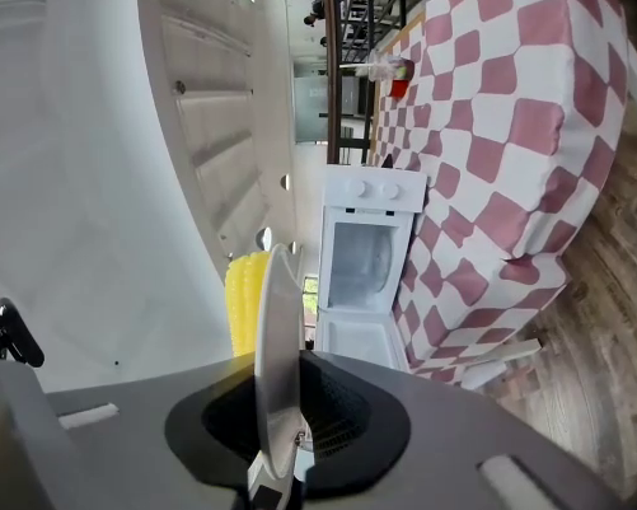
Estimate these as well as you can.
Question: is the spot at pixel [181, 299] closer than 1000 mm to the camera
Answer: No

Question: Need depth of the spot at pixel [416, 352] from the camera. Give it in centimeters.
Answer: About 44.5 cm

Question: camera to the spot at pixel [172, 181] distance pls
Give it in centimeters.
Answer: About 121.8 cm

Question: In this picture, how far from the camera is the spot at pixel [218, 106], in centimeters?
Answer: About 303.8 cm

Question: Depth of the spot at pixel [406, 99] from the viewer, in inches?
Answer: About 19.3 in

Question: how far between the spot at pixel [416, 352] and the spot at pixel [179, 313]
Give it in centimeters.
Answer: About 347.5 cm

